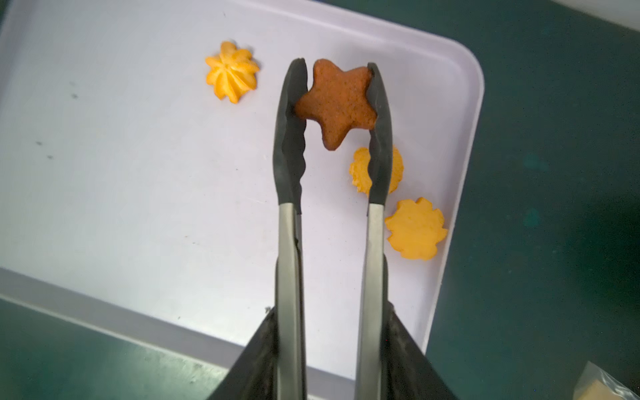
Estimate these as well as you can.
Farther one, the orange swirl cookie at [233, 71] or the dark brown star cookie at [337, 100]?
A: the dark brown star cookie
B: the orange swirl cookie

B

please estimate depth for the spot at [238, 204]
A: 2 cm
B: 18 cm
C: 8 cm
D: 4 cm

B

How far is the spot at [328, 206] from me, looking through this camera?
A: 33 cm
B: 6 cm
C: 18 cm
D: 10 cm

C

